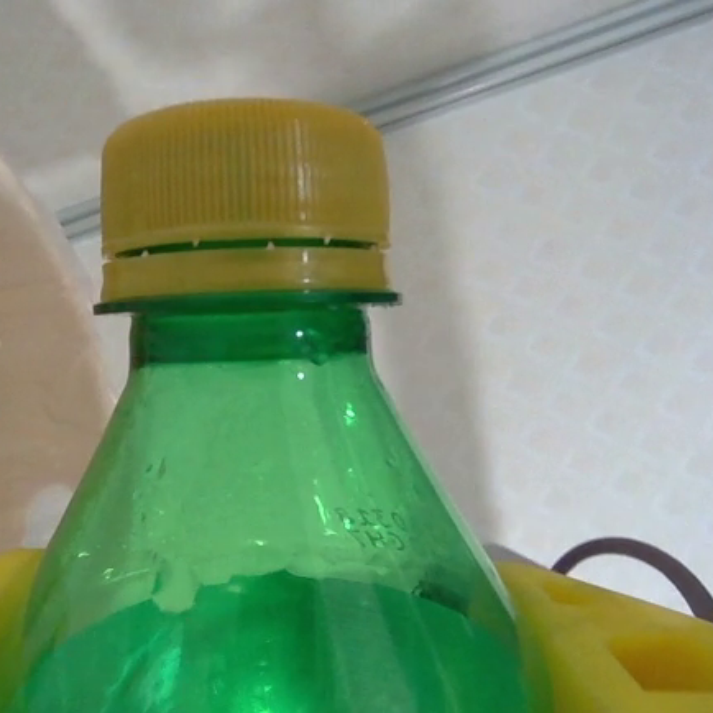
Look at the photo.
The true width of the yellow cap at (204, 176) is 2.1 cm.
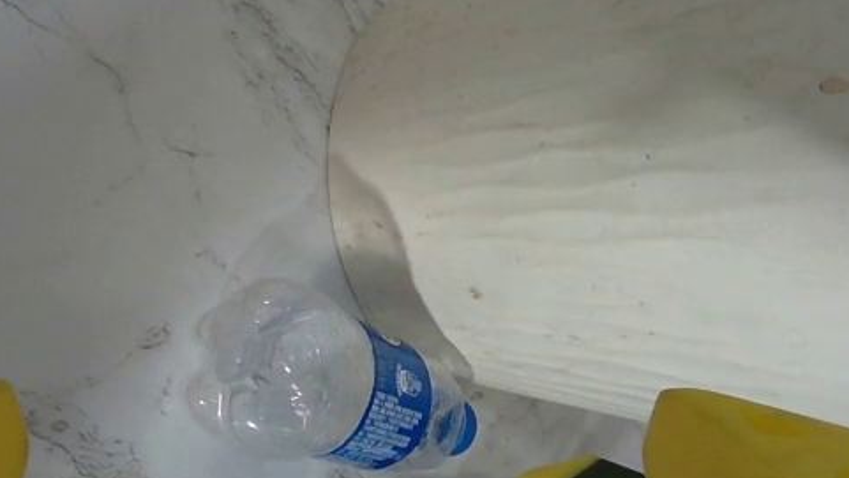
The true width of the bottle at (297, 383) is 5.2 cm.
